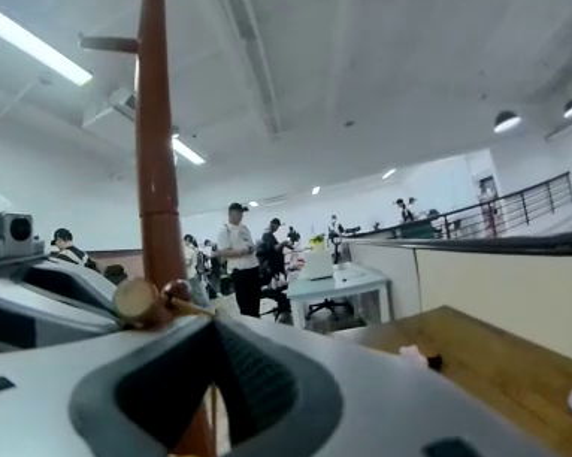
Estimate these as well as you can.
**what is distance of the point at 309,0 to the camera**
193.7 centimetres

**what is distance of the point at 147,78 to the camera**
14.8 centimetres

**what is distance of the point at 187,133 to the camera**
373.8 centimetres

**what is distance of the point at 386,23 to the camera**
243.4 centimetres

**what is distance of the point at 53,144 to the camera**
197.7 centimetres

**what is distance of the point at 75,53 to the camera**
124.6 centimetres

